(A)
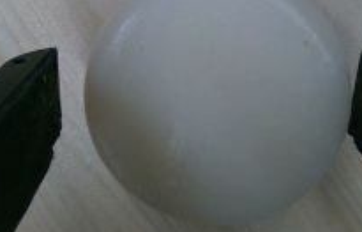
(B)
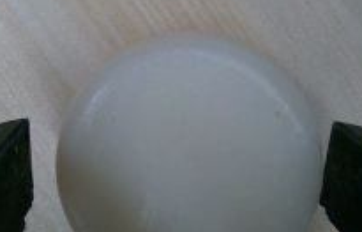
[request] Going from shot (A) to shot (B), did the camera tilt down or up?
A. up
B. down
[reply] A
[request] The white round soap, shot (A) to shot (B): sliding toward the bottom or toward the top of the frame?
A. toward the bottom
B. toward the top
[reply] A
